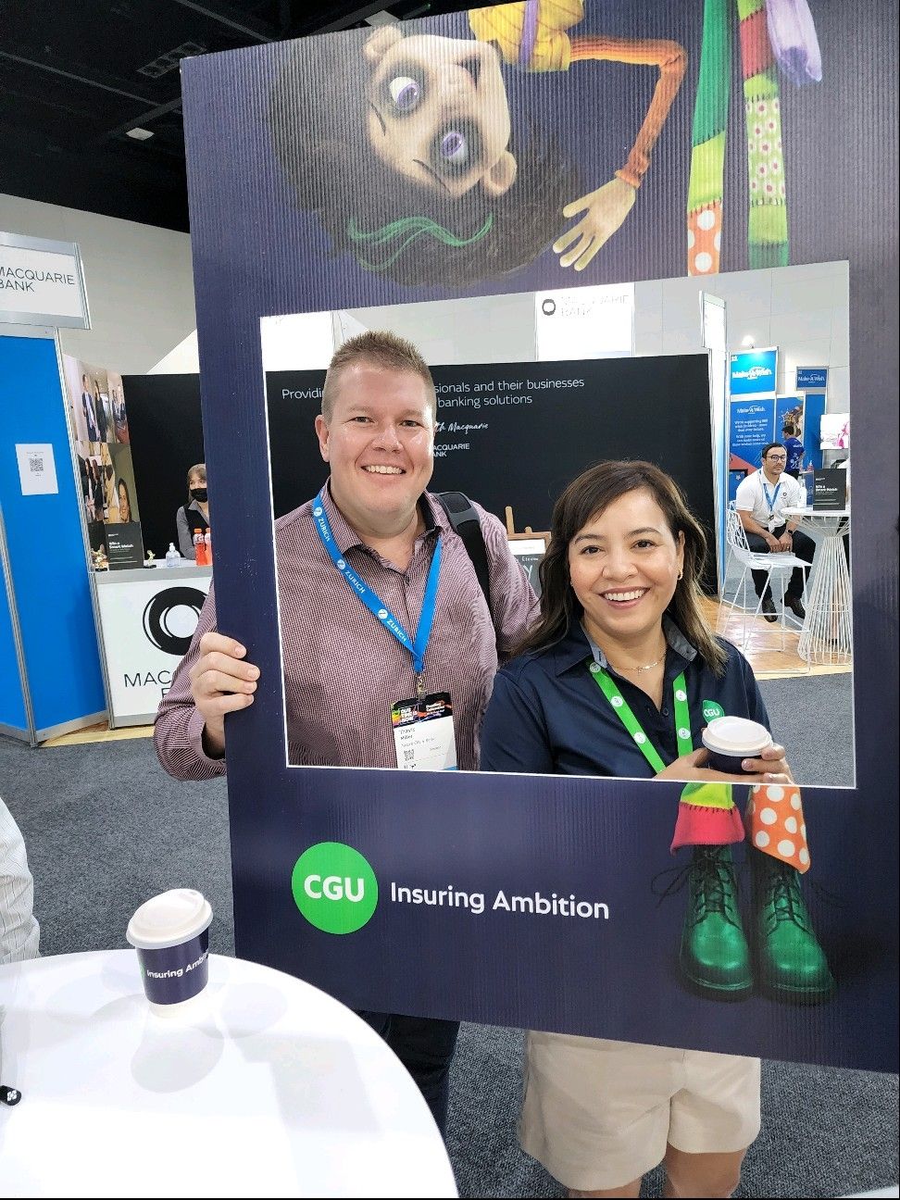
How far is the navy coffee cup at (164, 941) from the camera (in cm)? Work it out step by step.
Edges: (170, 890), (170, 1006)
Real span ≈ 13.9 cm
Span in the image = 1006 − 890 = 116 px
Focal length ≈ 760 px
Depth = focal length × real span / span in the image = 760 × 13.9 / 116 = 91.1 cm
